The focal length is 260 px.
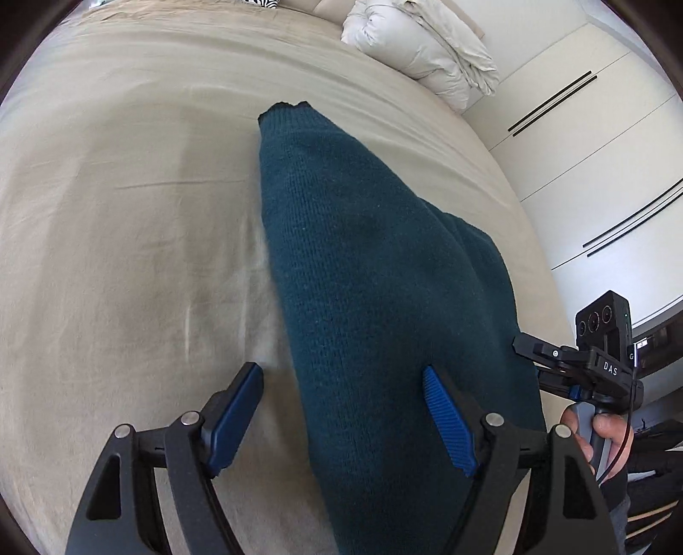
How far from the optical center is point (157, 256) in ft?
0.36

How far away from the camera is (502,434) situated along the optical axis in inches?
2.43

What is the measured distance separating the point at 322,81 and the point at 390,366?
1.364 feet

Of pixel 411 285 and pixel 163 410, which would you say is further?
pixel 411 285

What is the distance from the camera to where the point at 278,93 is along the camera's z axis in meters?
0.23

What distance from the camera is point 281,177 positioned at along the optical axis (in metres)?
0.14

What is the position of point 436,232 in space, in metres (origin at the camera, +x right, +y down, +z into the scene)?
(0.071, -0.047, 0.185)

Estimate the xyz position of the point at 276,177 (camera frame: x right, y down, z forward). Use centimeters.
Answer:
(-4.1, -7.2, 14.7)

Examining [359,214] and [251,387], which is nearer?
[251,387]

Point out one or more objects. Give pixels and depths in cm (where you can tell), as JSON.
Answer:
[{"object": "dark teal knitted garment", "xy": [363, 272], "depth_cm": 13.3}, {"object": "crumpled white duvet", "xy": [422, 47]}, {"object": "beige bed sheet", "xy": [128, 213], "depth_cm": 10.5}]

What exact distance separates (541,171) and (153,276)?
1931mm

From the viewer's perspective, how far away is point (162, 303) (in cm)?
10.4

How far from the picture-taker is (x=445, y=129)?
0.57m

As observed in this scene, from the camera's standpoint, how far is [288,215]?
0.446 feet

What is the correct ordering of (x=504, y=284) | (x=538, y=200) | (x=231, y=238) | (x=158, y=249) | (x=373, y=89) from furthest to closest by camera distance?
(x=538, y=200) > (x=373, y=89) > (x=504, y=284) > (x=231, y=238) > (x=158, y=249)

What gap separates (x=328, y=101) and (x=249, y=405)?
13.91 inches

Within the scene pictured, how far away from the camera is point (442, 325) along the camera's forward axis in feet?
0.49
